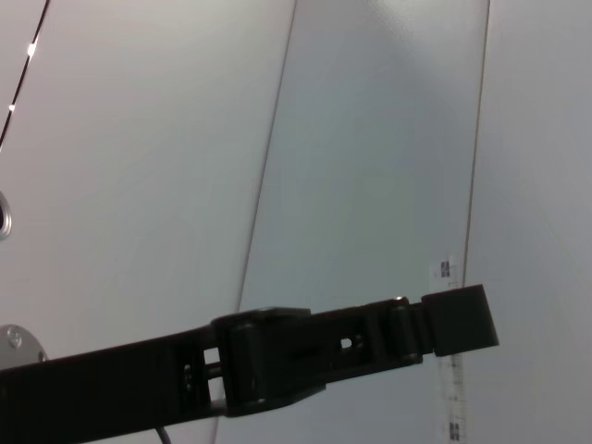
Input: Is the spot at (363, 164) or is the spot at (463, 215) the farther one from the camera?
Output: The spot at (363, 164)
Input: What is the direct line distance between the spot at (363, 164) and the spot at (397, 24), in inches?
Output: Approx. 8.0 inches
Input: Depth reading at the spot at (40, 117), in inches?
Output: Approx. 28.4 inches
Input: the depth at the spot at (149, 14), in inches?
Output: Approx. 32.5 inches
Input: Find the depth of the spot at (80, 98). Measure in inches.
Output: Approx. 29.7 inches
